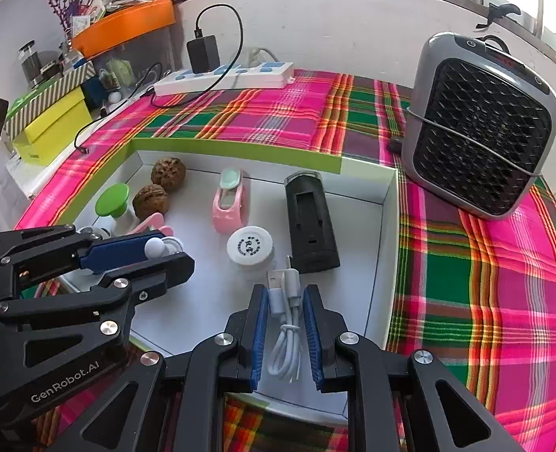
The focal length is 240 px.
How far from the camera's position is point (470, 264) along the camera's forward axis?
0.431 feet

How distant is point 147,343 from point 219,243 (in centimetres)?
8.1

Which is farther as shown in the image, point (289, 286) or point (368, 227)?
point (368, 227)

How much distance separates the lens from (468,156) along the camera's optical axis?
0.126 meters

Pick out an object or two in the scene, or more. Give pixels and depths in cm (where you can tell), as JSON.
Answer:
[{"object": "shallow white cardboard tray", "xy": [387, 218]}, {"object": "plaid-clothed worktop", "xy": [462, 282], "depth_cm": 12.5}, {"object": "white ribbed bottle cap", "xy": [250, 247], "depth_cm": 13.3}, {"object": "grey mesh-fronted fan heater", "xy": [482, 132]}, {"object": "glossy pink clip-like gadget", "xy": [228, 199], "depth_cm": 15.6}, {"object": "coiled white USB cable", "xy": [286, 321]}]

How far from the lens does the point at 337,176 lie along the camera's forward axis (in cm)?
16.0

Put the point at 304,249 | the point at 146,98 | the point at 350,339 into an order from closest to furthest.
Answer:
the point at 350,339 < the point at 304,249 < the point at 146,98

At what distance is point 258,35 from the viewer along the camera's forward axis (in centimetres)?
39.9

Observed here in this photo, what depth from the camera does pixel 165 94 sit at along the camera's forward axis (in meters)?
0.368

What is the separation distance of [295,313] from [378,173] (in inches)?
3.97

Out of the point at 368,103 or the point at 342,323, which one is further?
the point at 368,103

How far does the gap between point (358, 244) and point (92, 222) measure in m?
0.225

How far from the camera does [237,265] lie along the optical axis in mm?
130

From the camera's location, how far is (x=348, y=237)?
0.152 meters

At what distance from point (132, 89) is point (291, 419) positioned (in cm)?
62.0

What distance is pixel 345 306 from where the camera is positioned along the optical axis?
0.411ft

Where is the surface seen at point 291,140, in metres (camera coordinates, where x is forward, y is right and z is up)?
(0.227, 0.013, 0.083)

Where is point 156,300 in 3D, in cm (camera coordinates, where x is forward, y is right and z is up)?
(13.6, -7.7, -4.6)
